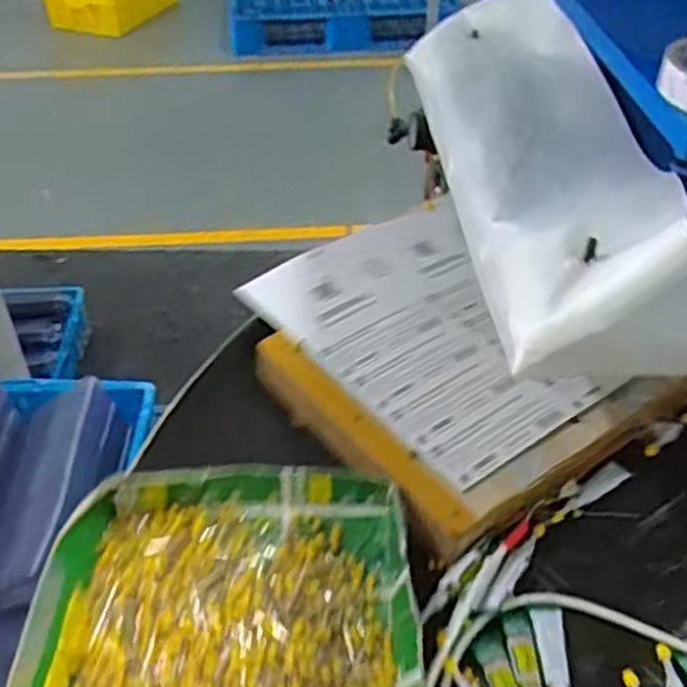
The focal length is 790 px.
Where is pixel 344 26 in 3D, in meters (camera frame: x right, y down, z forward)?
(0.004, -1.028, 2.535)

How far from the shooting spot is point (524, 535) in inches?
20.05

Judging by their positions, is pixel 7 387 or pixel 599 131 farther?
pixel 7 387

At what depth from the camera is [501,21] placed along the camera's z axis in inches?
26.01

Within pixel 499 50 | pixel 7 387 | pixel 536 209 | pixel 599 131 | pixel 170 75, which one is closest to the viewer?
pixel 536 209

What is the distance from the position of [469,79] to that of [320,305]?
216 millimetres

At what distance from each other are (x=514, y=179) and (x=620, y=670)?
0.989 feet

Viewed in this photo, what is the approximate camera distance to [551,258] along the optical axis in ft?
1.43

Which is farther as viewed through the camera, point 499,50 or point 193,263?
point 193,263

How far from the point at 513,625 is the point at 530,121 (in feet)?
1.13

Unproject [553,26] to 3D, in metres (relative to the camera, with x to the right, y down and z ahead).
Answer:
(0.168, -0.255, 0.635)

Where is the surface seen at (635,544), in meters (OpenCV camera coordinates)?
(0.190, 0.131, 0.522)

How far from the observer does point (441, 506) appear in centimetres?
49.1

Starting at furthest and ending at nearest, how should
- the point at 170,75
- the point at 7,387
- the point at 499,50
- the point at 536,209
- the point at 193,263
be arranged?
the point at 170,75 → the point at 193,263 → the point at 7,387 → the point at 499,50 → the point at 536,209

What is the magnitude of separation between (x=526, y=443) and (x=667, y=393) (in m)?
0.12

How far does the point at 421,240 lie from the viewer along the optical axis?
68.6 centimetres

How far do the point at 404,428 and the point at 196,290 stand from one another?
124.2 cm

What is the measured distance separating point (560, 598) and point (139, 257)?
1.50 meters

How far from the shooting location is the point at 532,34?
641mm

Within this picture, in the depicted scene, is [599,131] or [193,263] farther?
[193,263]

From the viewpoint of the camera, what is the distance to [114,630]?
44.3cm

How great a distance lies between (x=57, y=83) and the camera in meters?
1.89

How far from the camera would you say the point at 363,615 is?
0.47 meters
